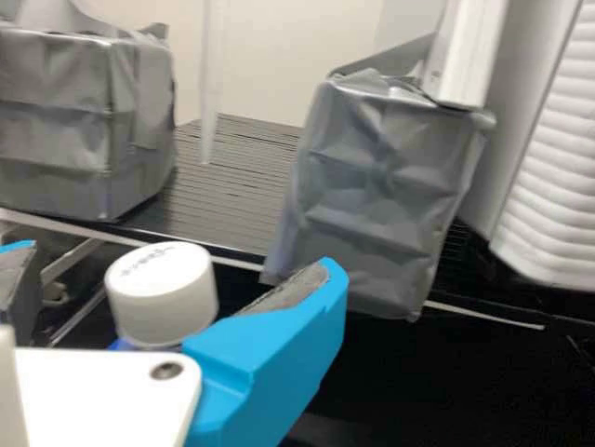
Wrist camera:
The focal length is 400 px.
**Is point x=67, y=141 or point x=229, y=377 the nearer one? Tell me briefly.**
That's point x=229, y=377.

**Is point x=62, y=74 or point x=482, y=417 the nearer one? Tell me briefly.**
That's point x=62, y=74.

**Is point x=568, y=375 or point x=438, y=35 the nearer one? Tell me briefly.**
That's point x=438, y=35.

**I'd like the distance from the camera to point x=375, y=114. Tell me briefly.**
About 7.7 in.

